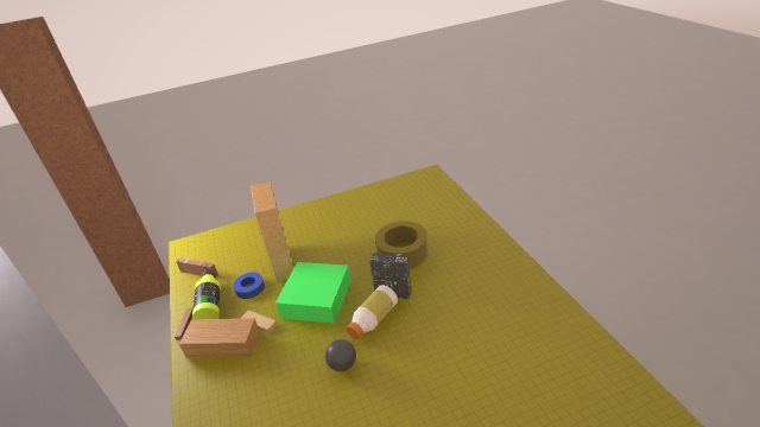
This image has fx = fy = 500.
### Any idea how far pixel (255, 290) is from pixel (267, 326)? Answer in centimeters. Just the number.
11.4

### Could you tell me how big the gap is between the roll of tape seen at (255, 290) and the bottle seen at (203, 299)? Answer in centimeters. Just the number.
2.7

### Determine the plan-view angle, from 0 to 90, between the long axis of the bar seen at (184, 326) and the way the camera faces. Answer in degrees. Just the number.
5

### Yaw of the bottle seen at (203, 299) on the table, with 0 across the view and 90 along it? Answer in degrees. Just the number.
76

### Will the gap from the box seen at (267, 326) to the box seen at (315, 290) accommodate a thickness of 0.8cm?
Yes.

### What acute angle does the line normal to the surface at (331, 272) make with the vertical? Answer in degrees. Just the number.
0

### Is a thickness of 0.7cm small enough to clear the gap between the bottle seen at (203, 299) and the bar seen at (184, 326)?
Yes.

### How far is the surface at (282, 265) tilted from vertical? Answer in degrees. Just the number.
0

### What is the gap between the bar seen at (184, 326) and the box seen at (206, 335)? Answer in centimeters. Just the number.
2.8

